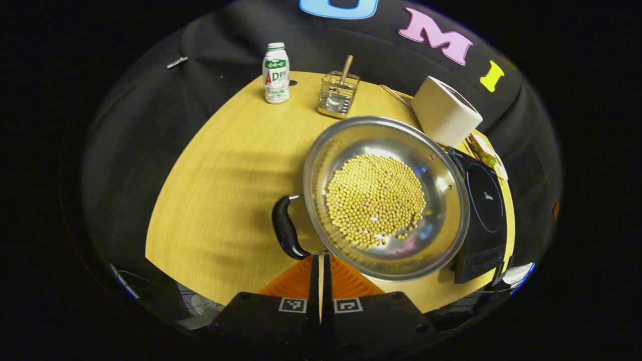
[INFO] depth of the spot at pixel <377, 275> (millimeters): 151
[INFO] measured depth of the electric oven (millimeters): Not in the image.
